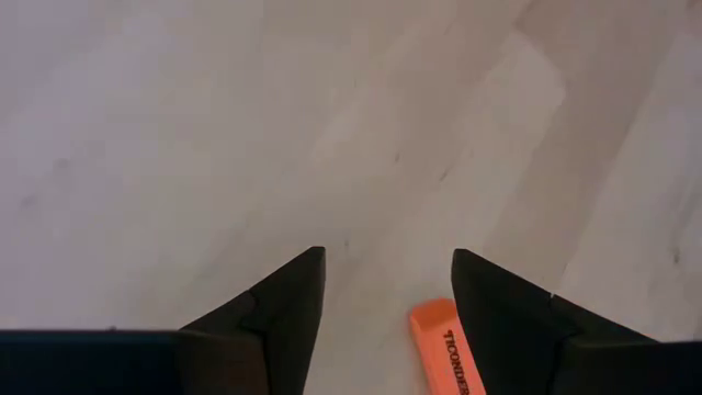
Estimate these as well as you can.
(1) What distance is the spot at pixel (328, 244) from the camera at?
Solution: 6.2 inches
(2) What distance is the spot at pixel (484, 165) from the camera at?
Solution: 7.4 inches
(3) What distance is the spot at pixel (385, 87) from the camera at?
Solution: 7.0 inches
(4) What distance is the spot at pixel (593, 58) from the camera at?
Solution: 8.7 inches
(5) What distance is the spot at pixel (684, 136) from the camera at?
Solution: 9.2 inches
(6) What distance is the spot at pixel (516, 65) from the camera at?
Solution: 8.0 inches
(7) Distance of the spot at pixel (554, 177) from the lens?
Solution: 7.8 inches
